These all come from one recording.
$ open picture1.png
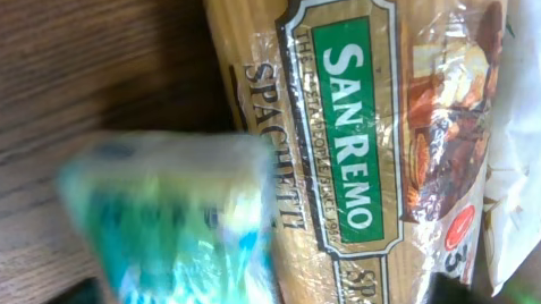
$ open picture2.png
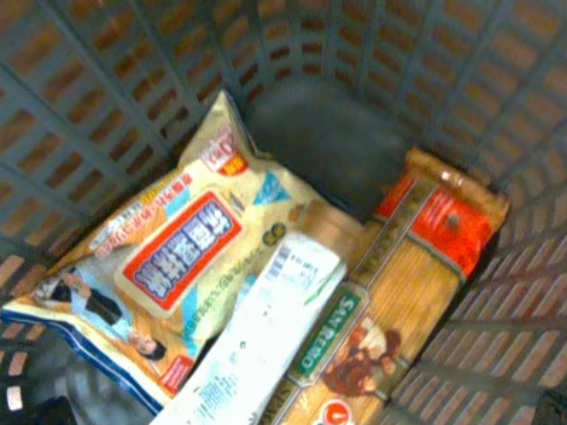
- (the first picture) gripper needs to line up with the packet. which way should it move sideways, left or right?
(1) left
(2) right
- 2
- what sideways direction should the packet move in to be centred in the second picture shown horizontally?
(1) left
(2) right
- 1
